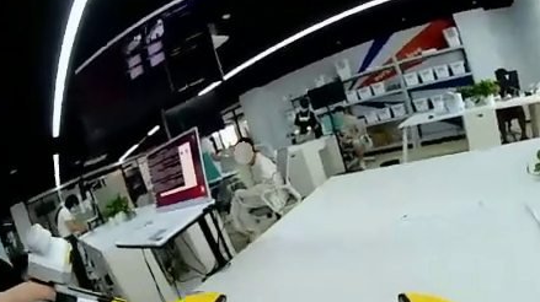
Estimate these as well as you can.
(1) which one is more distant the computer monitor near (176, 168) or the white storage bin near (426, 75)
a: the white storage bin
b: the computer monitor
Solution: a
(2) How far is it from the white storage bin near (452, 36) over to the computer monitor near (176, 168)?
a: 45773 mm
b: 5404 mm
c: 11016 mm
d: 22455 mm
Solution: b
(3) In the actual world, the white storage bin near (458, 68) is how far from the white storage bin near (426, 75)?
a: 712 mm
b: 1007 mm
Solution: a
